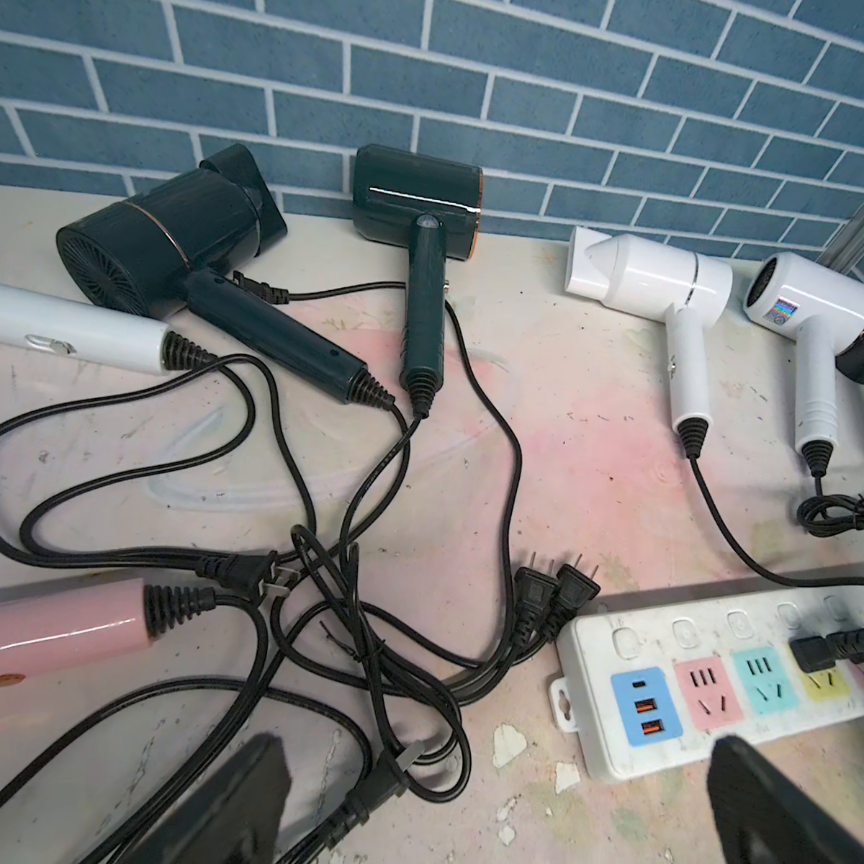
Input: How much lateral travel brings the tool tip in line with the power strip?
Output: Right: 11 cm
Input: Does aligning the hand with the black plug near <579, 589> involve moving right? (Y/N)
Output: Y
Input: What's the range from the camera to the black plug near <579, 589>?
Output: 30 cm
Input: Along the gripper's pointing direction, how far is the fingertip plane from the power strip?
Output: 13 cm
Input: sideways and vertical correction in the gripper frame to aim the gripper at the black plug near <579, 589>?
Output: Right: 5 cm and down: 11 cm
